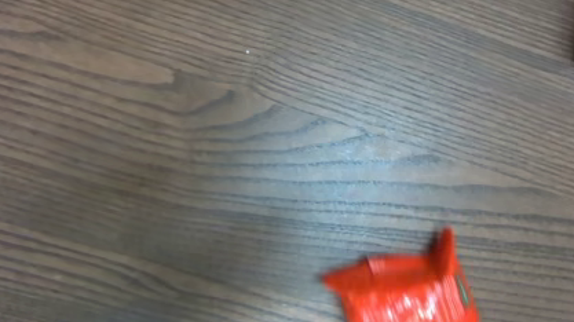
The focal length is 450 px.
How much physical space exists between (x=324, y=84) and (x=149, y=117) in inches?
4.60

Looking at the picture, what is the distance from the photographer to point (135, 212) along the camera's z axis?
0.288 meters

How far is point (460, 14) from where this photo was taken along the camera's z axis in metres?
0.320

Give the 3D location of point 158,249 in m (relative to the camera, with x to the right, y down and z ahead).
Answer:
(-0.083, 0.058, 0.288)

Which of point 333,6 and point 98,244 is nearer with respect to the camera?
point 98,244

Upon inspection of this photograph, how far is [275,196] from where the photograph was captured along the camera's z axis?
0.979 feet

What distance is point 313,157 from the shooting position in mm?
302

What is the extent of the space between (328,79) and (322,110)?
2.2 centimetres

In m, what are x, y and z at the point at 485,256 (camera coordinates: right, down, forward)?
(0.142, 0.069, 0.312)

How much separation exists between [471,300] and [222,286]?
17.1 cm

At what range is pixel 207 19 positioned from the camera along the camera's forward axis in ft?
0.986

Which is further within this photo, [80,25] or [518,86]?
[518,86]

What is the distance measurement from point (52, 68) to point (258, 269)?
0.598 feet

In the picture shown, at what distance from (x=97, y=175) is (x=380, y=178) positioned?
186mm

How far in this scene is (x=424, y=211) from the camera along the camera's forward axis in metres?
0.309

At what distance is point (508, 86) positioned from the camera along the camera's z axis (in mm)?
321

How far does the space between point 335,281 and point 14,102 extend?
0.234 metres

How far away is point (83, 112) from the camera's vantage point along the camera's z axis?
28.9cm

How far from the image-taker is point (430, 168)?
1.020 ft

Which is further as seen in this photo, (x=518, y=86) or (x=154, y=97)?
(x=518, y=86)

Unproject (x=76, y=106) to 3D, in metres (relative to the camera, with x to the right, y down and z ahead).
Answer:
(-0.133, -0.034, 0.288)
